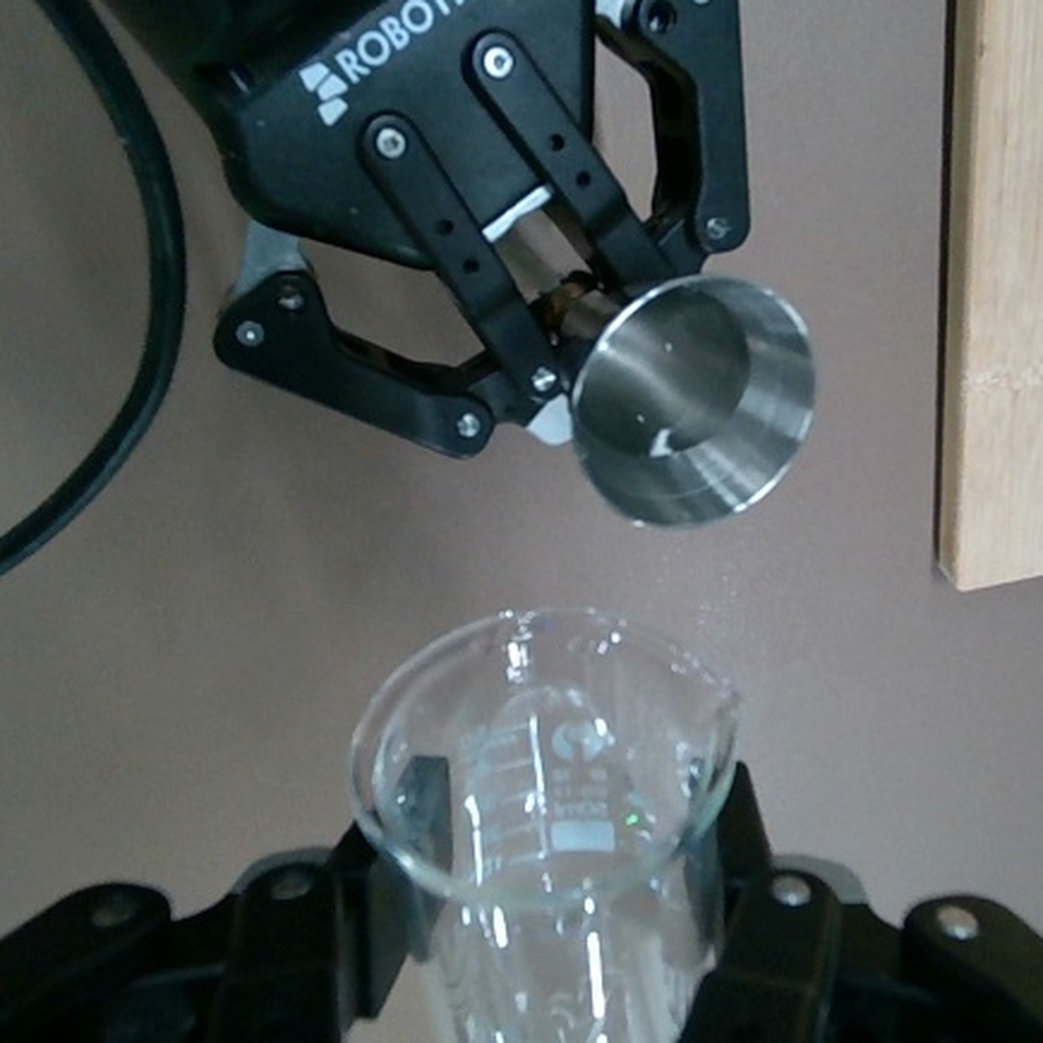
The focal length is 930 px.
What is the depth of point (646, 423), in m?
0.182
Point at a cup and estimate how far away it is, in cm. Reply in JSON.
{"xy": [547, 756], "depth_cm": 18.5}
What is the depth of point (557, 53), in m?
0.152
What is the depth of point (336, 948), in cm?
9.8
